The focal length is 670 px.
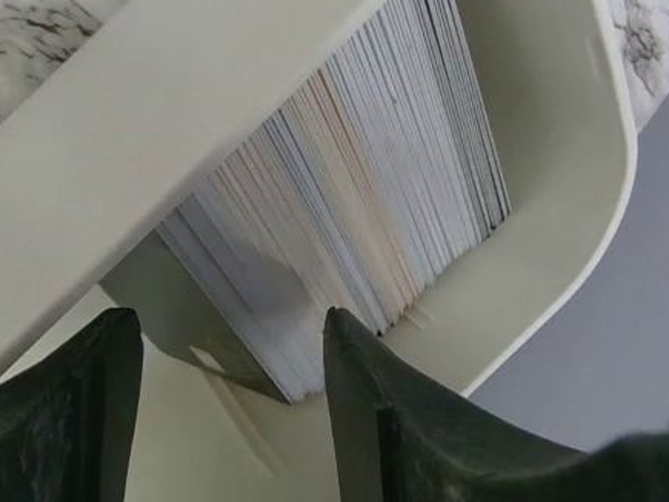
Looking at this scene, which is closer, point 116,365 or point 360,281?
point 116,365

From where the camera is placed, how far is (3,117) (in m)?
0.150

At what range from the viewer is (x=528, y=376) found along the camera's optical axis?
13.45 inches

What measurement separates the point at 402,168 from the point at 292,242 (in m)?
0.031

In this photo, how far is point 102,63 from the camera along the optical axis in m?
0.138

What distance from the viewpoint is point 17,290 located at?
0.343 feet

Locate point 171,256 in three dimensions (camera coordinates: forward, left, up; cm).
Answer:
(14.2, 3.6, -0.1)

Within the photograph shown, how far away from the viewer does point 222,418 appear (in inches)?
7.26

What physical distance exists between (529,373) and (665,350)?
0.198ft

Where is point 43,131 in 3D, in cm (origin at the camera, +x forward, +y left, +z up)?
(13.4, 6.1, 2.5)

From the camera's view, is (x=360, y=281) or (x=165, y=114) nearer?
(x=165, y=114)

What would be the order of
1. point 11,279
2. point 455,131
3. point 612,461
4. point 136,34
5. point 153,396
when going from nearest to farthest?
point 612,461 < point 11,279 < point 136,34 < point 455,131 < point 153,396

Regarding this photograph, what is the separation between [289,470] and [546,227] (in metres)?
0.091

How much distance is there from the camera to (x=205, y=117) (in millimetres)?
105

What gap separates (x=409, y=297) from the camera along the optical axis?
180 millimetres

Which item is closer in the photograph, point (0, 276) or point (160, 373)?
point (0, 276)

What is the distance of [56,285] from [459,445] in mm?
64

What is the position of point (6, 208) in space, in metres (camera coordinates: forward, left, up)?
(0.122, 0.064, 0.008)

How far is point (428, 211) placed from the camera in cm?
16.8

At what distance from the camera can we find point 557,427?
0.326 meters

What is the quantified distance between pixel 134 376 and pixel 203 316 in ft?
0.091

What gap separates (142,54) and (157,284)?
0.056 meters

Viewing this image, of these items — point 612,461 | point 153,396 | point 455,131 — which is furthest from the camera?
point 153,396
